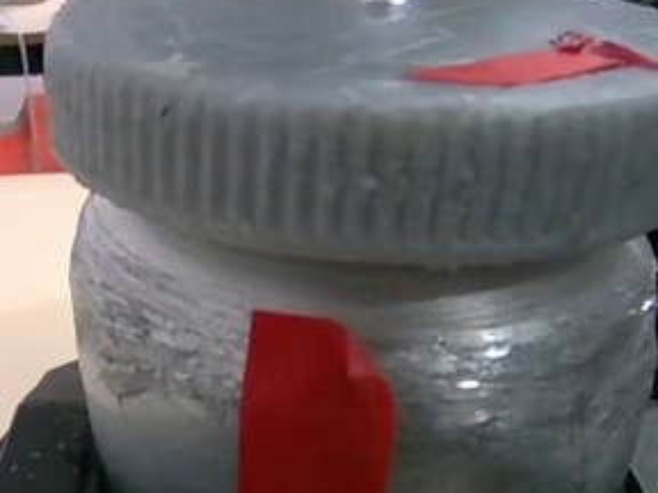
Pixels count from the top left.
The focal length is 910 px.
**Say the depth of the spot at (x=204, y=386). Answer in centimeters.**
5.9cm

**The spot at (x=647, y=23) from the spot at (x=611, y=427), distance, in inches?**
1.3in

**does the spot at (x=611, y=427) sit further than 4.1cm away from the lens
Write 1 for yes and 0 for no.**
1

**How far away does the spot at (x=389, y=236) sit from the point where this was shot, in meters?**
0.055m

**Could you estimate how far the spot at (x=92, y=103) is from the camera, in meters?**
0.059m

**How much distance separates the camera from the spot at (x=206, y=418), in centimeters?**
6.0cm

